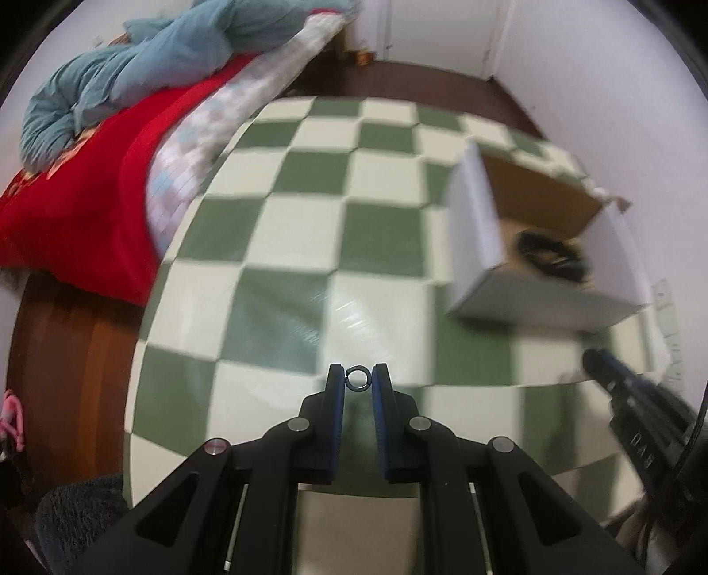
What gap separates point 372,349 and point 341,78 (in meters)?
1.81

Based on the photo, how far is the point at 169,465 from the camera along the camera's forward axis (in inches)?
5.57

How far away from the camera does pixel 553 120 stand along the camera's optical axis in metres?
0.90

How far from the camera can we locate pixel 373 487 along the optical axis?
14.9 cm

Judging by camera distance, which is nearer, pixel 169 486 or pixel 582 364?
pixel 169 486

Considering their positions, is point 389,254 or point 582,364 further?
point 389,254

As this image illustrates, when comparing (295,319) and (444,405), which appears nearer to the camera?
(444,405)

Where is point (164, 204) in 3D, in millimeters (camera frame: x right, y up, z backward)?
(-240, 120, -263)

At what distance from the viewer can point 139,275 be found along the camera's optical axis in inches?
13.49

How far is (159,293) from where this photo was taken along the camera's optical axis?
0.20 m

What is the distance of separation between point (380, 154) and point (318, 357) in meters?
0.23

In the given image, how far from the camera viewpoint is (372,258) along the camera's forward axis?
0.710 ft

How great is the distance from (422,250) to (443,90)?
5.710ft

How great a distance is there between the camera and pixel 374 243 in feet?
0.73

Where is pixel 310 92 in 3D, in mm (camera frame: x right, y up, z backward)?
(-254, 1165, -1175)

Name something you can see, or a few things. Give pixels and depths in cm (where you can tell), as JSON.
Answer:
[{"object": "bench", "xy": [283, 310], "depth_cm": 19.7}, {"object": "small dark metal ring", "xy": [357, 379]}]

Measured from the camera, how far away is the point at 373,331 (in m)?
0.19

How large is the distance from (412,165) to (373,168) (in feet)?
0.15
